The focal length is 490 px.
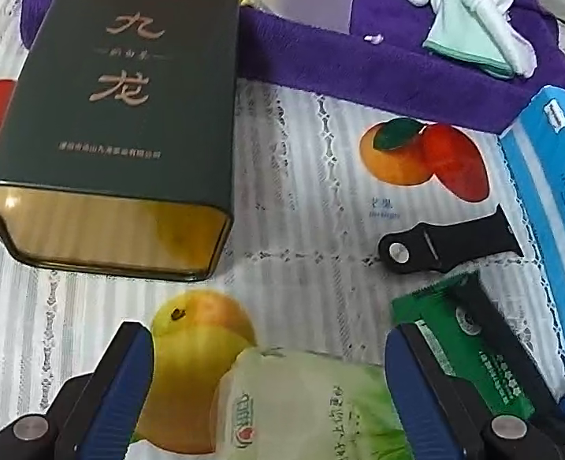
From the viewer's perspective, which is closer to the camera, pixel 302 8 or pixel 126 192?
pixel 126 192

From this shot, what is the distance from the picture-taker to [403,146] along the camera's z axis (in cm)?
25.7

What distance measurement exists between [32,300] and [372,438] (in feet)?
0.438

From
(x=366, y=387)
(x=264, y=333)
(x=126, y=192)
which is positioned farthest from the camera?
(x=264, y=333)

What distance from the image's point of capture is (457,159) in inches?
10.42

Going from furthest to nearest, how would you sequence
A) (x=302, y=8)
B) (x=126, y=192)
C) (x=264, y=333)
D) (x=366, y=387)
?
(x=302, y=8)
(x=264, y=333)
(x=366, y=387)
(x=126, y=192)

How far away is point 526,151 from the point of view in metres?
0.257

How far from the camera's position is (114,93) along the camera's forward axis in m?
0.145

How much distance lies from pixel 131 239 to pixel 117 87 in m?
0.051

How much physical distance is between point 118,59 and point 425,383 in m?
0.137

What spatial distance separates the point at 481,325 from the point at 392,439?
88 mm

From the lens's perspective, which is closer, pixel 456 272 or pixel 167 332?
pixel 167 332

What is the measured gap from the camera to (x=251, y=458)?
0.135 m

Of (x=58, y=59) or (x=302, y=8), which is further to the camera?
(x=302, y=8)

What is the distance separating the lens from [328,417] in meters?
0.147

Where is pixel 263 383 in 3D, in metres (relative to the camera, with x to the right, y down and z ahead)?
(-0.006, 0.049, 0.148)

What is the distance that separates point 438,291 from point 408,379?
0.123 meters

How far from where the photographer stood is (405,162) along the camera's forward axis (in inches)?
9.91

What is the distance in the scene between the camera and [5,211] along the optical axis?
0.444 ft

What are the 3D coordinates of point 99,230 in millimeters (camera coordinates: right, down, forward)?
(-59, 0, 149)

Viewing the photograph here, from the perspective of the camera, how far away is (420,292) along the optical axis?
0.701ft

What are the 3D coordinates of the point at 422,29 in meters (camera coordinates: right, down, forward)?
(0.100, -0.141, 0.312)

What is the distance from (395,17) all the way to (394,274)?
0.639 ft
